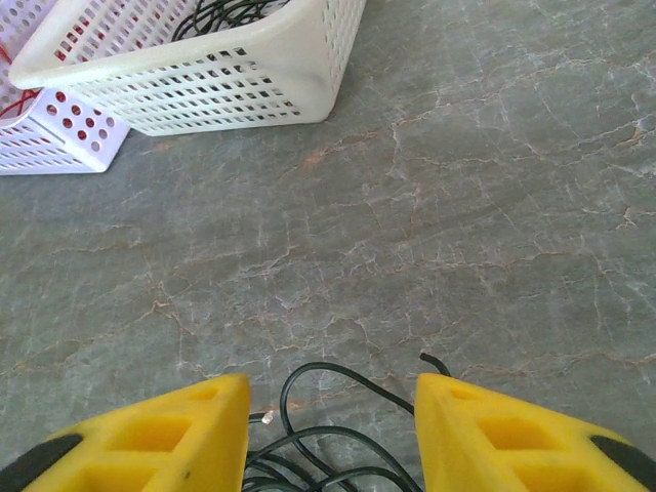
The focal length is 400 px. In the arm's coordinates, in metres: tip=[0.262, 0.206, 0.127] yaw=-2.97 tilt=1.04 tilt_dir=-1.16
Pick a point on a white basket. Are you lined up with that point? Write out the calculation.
White basket: pixel (268, 72)
Going straight down, the gripper lands at: (426, 435)
Offset right in the picture ≈ -0.057 m
Offset up in the picture ≈ 0.194 m
Picture right, in the arm's axes = (cos(yaw), sin(yaw)) = (cos(-2.97), sin(-2.97)) = (-0.985, -0.171)
Picture up, in the arm's axes = (-sin(yaw), cos(yaw)) = (0.171, -0.985)
Move = offset right * picture right + offset up * picture up = -0.057 * (-0.985, -0.171) + 0.194 * (0.171, -0.985) = (0.089, -0.181) m
Goal = tip + move = (0.262, 0.206) + (0.089, -0.181) = (0.351, 0.025) m
Distance to move = sqrt(0.089^2 + (-0.181)^2) = 0.202 m
Lined up (within 0.02 m)? 0.202 >= 0.02, so no
